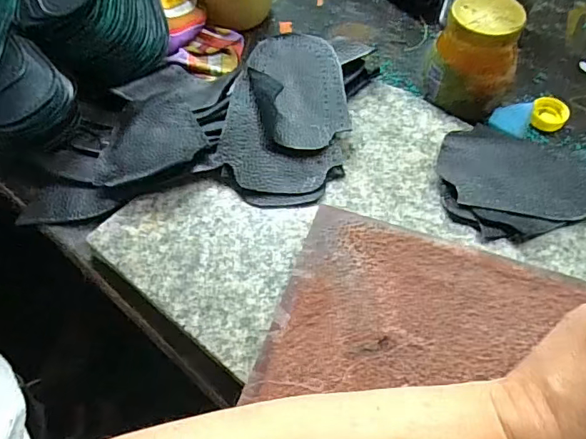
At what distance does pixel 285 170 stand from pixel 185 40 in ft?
0.619

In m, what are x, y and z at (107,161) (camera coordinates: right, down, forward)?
(-0.145, -0.045, 0.387)

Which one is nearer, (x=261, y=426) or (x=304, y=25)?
(x=261, y=426)

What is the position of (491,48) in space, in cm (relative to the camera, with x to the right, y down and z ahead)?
(15.0, -12.9, 37.4)

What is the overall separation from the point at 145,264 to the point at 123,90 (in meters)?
0.175

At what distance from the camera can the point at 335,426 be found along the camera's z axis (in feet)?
0.728

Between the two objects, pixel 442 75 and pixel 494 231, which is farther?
pixel 442 75

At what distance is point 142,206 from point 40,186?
3.94 inches

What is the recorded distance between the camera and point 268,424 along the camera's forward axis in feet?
0.726

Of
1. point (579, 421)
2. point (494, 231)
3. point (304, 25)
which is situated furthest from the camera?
point (304, 25)

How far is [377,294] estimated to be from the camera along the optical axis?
30.5cm

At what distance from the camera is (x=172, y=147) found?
383 mm

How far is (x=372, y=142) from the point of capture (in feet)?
1.313

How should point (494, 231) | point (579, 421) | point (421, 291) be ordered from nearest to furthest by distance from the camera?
point (579, 421), point (421, 291), point (494, 231)

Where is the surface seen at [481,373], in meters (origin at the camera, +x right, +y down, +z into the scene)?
(0.106, 0.086, 0.278)

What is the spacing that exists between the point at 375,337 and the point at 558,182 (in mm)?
192

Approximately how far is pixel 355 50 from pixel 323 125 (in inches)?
3.34

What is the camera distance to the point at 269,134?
378 mm

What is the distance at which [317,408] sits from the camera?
0.760ft

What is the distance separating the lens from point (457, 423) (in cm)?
22.1

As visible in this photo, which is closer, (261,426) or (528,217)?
(261,426)

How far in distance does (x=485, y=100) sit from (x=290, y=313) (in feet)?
0.809

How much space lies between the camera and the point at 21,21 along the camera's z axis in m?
0.397
